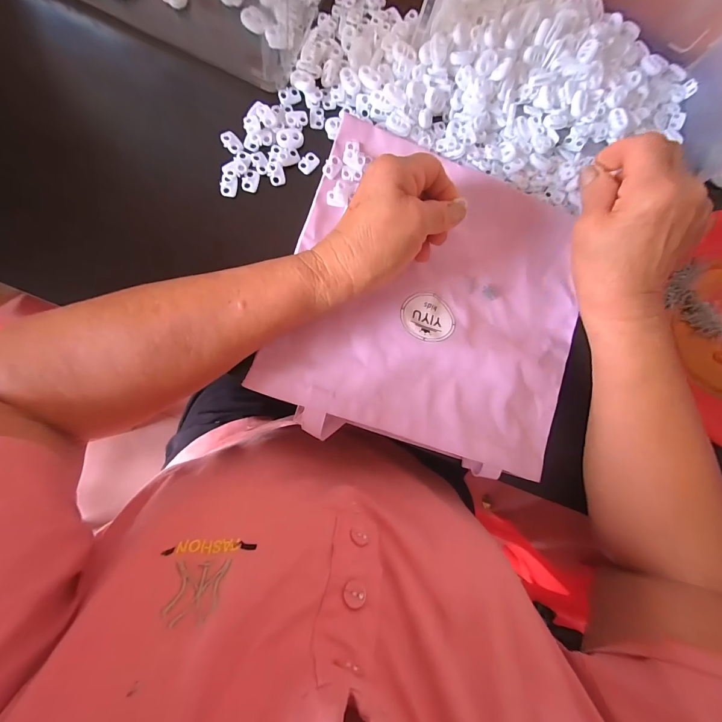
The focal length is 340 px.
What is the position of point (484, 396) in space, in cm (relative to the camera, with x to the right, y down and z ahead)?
(10.5, 3.0, 28.9)

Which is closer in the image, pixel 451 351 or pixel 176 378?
pixel 176 378

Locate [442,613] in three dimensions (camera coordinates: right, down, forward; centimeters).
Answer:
(4.5, 13.8, 18.8)

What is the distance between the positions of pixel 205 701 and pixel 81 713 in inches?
1.56

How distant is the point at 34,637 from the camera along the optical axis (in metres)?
0.141

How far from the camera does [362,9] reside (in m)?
0.313

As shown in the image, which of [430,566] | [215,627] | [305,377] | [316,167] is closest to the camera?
[215,627]

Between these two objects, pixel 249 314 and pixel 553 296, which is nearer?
pixel 249 314

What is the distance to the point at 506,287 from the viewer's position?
1.036ft

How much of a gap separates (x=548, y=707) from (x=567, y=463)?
0.618ft

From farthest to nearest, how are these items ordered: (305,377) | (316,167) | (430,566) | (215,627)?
(316,167) → (305,377) → (430,566) → (215,627)

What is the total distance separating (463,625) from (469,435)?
0.431 ft

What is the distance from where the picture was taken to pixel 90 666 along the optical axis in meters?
0.129

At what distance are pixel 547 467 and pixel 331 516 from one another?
0.642 ft

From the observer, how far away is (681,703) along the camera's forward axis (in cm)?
17.4

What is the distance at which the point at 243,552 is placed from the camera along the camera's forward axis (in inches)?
6.96

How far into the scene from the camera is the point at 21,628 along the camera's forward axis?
0.138m

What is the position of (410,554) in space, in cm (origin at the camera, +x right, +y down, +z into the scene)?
(3.2, 12.3, 21.9)

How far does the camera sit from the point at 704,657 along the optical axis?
20.0 cm

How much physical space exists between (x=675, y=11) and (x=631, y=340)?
14.42 inches

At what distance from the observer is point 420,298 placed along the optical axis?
0.300 metres

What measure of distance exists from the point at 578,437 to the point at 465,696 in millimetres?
228

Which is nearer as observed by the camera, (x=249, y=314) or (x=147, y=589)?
(x=147, y=589)
